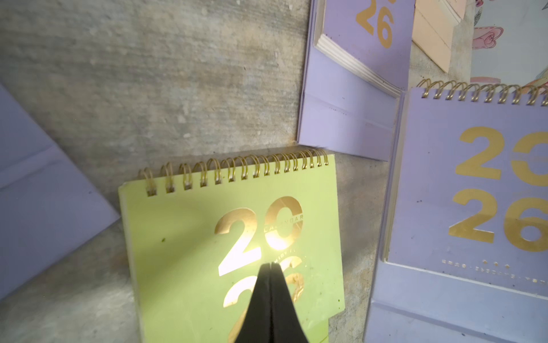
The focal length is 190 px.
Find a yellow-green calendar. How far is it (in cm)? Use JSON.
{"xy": [207, 237], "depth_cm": 11.1}
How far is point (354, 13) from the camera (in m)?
0.169
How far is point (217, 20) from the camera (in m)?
0.119
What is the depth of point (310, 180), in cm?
15.2
